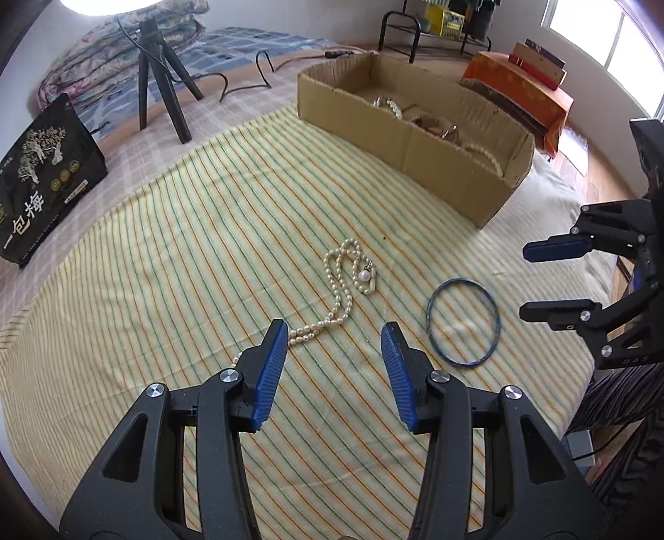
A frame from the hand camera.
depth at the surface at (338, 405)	5.7 inches.
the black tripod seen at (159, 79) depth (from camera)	8.2 inches.
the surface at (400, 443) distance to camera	5.2 inches.
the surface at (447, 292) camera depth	7.3 inches.
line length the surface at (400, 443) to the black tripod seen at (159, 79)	17.8 inches.
